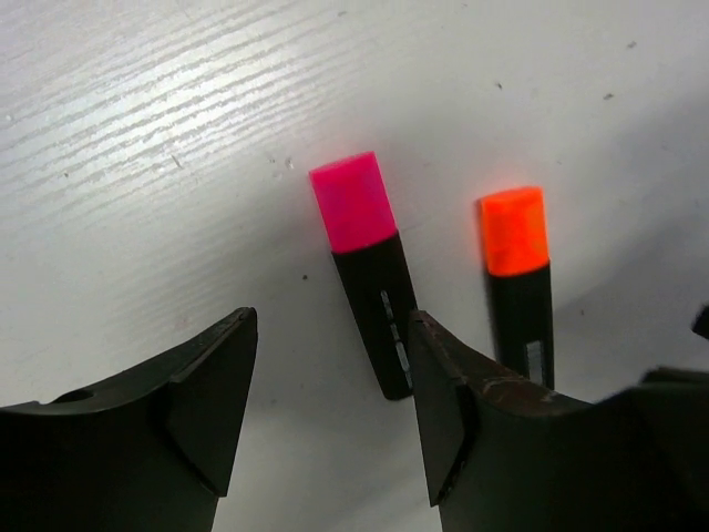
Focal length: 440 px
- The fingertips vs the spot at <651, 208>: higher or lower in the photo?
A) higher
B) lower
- B)
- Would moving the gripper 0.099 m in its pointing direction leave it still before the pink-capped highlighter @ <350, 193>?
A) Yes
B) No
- B)
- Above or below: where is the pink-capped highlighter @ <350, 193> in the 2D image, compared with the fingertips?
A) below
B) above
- B)
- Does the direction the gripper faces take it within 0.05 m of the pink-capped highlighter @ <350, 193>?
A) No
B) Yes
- B)
